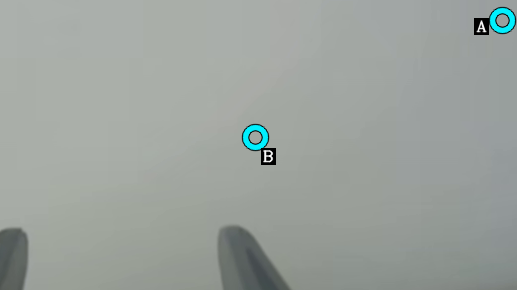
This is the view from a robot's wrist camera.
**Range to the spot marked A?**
~66.0 cm

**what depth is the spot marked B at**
~59.5 cm

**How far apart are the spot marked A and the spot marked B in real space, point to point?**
~32.2 cm

